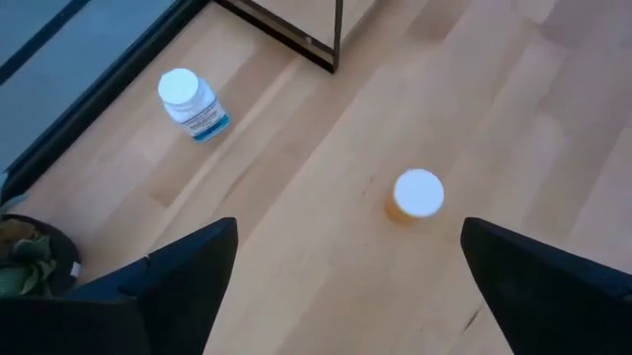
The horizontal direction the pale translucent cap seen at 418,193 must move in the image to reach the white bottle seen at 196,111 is left.
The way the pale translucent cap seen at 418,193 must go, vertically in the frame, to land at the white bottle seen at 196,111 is up.
